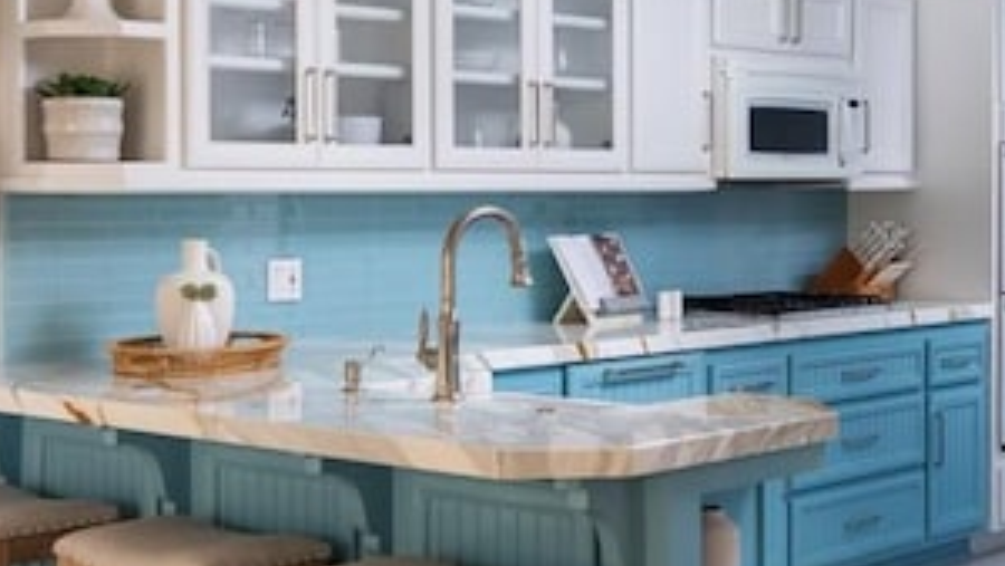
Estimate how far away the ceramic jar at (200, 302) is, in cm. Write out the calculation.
Edge pixels: (195, 237), (195, 353)
True size ≈ 26.6 cm
Size in the image = 353 - 237 = 116 px
Focal length ≈ 1910 px
Depth = focal length × true size / size in the image = 1910 × 26.6 / 116 = 438.0 cm
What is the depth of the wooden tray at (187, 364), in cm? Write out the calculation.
Edge pixels: (109, 361), (284, 354)
True size ≈ 39.2 cm
Size in the image = √((284 - 109)² + (361 - 354)²) = 175 px
Depth = focal length × true size / size in the image = 1910 × 39.2 / 175 = 427.8 cm
